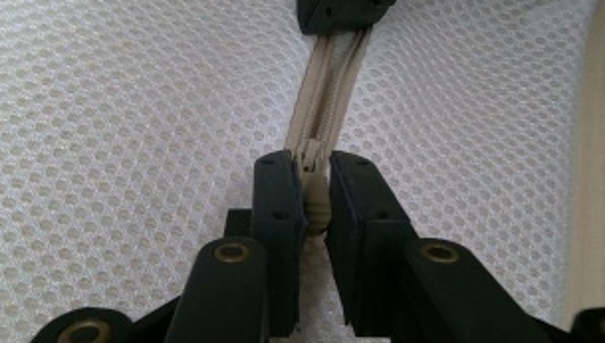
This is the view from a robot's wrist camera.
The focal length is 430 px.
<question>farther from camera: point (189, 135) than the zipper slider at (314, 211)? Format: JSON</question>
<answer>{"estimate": true}</answer>
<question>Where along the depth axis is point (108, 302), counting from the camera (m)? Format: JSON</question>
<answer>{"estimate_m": 0.099}</answer>
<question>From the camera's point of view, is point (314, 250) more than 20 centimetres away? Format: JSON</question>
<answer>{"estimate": false}</answer>
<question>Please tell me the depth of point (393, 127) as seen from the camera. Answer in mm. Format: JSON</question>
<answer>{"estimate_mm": 133}</answer>
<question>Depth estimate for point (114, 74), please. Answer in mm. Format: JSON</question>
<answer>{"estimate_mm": 126}</answer>
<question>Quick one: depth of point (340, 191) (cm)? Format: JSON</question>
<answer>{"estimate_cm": 9.1}</answer>
